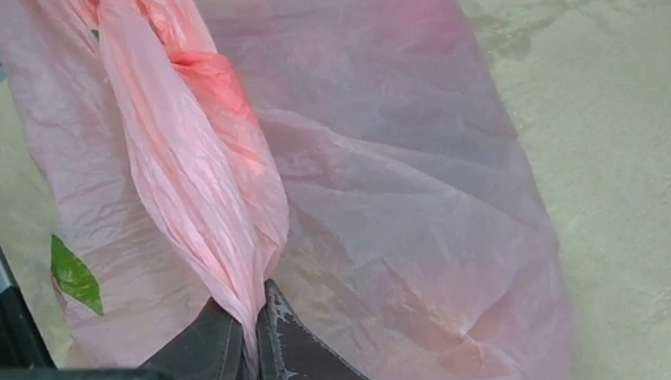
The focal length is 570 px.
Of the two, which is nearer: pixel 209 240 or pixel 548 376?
pixel 209 240

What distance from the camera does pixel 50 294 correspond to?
0.344 metres

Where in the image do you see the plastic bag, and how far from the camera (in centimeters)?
(198, 153), 12.6 centimeters

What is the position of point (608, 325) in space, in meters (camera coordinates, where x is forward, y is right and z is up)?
(0.269, 0.120, -0.060)

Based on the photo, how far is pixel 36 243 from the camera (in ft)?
1.201

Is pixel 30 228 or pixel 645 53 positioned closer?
pixel 645 53

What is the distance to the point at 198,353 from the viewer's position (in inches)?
3.47

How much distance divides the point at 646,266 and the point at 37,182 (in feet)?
1.240

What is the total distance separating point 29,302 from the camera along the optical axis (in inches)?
13.61

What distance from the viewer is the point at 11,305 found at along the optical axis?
34.4 centimetres

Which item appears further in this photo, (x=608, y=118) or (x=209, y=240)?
(x=608, y=118)

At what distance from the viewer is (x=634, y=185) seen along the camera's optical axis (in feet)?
0.966

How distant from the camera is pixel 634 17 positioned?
336mm

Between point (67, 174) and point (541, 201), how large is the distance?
9.06 inches

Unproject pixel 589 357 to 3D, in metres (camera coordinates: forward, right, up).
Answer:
(0.264, 0.110, -0.073)

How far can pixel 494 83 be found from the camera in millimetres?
338

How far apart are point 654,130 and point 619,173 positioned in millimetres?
30

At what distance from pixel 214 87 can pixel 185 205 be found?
4.3cm
